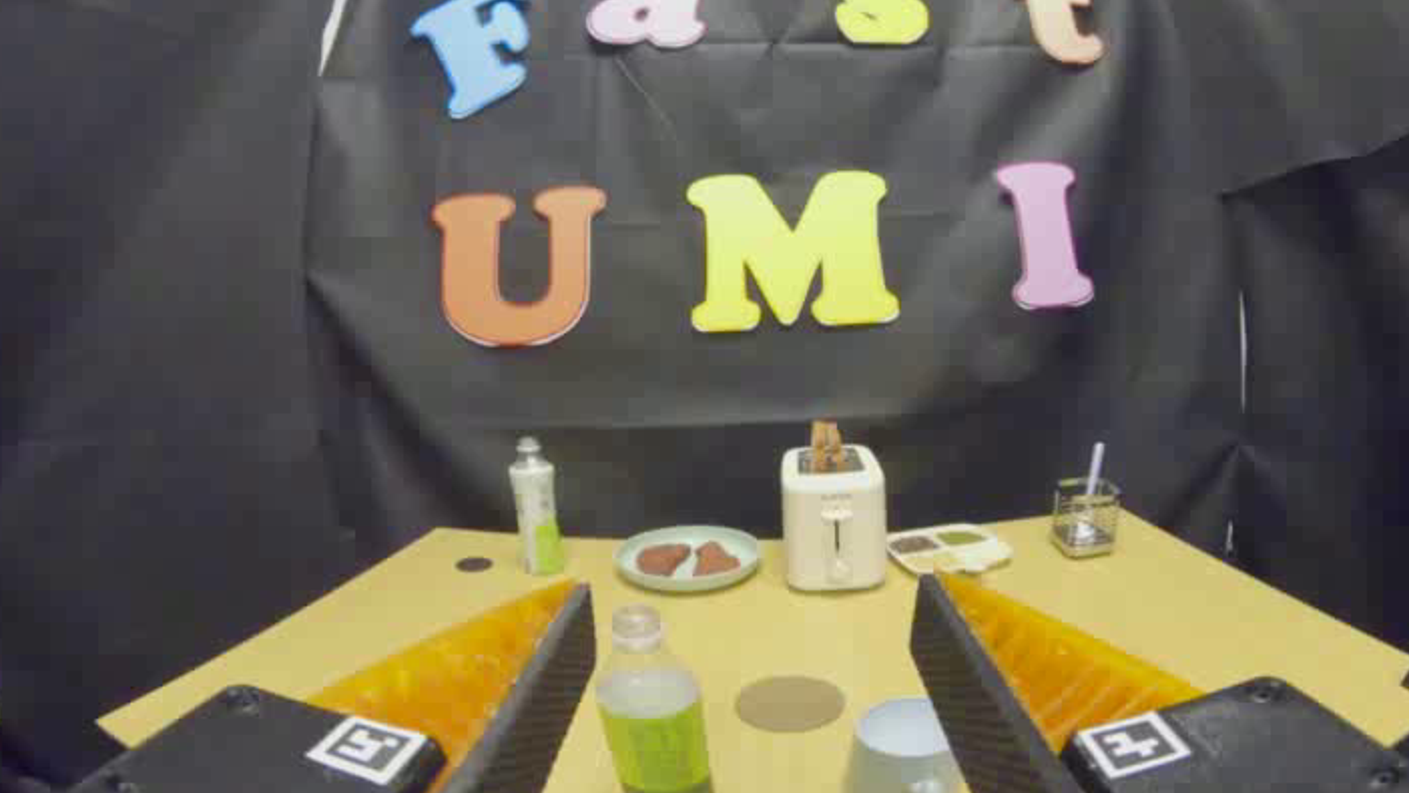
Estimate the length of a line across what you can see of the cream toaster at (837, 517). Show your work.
Physical span: about 12.2 cm
Edge pixels: (784, 520), (884, 515)
Apparent span = sqrt((884 - 784)^2 + (520 - 515)^2) = 100 px
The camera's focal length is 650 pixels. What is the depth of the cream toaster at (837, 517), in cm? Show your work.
Distance = focal length * physical span / apparent span = 650 * 12.2 / 100 = 79.3 cm
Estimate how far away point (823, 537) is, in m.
0.741
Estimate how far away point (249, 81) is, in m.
0.811
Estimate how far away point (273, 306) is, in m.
0.899
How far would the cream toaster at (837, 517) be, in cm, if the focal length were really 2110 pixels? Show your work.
Distance = focal length * physical span / apparent span = 2110 * 12.2 / 100 = 257.4 cm
